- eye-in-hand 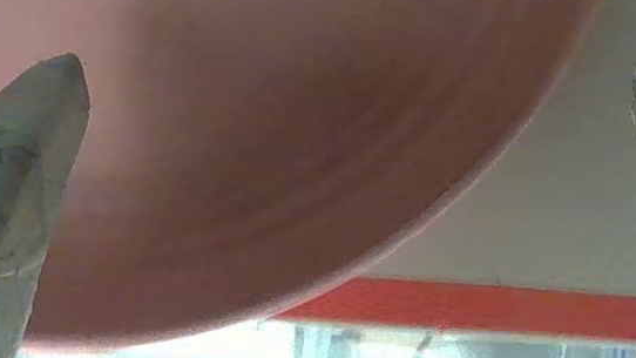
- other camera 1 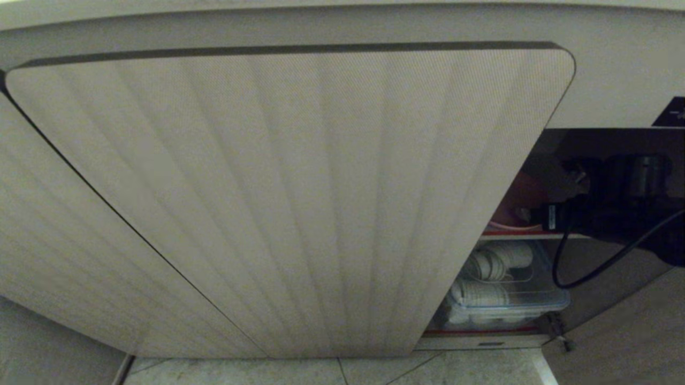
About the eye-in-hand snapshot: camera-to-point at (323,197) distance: 6in
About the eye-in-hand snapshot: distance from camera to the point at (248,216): 6in
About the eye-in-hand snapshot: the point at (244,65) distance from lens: 6in
